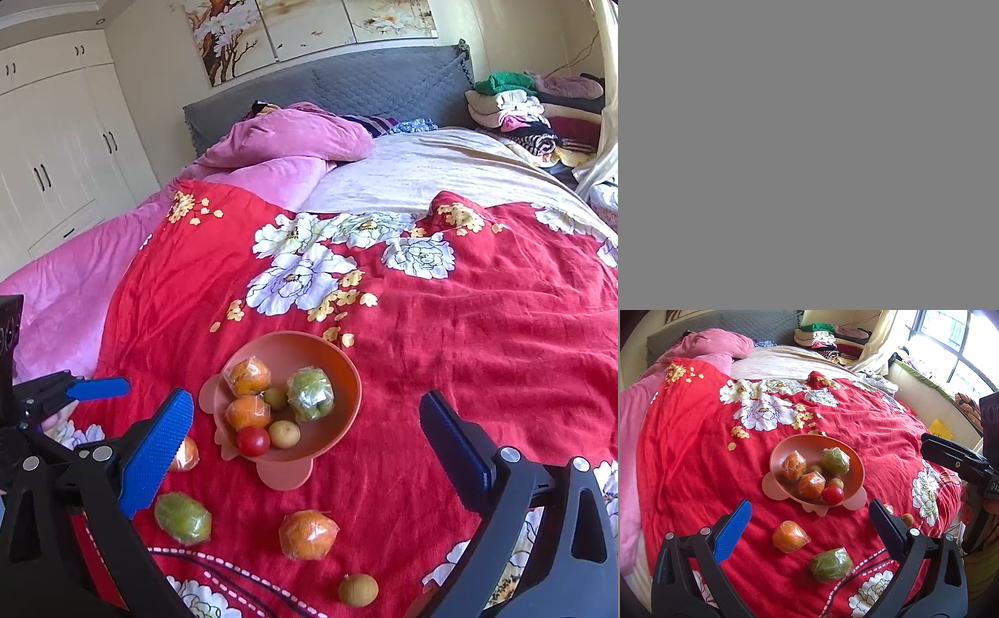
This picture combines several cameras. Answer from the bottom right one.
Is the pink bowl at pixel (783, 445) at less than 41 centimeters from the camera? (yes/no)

yes

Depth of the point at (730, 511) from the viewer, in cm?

17.3 centimeters

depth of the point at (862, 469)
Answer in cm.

24.0 centimeters

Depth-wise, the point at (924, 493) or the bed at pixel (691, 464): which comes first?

the bed at pixel (691, 464)

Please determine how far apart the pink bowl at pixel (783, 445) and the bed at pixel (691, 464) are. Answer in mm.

176 millimeters

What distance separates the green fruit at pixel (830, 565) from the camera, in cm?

13.8 centimeters

